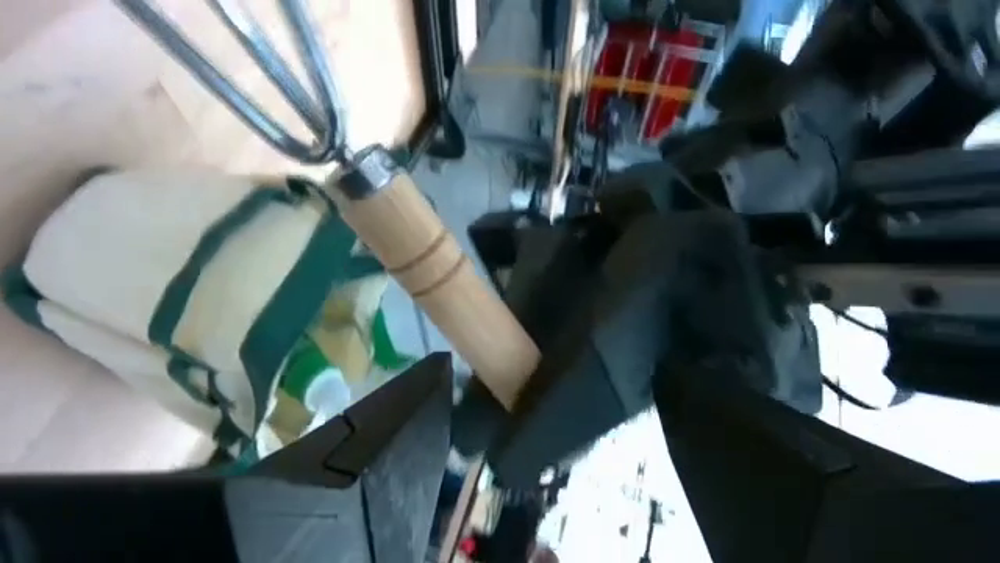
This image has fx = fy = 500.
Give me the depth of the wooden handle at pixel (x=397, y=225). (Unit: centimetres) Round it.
10 cm.
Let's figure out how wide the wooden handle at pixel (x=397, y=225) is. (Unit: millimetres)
14 mm.
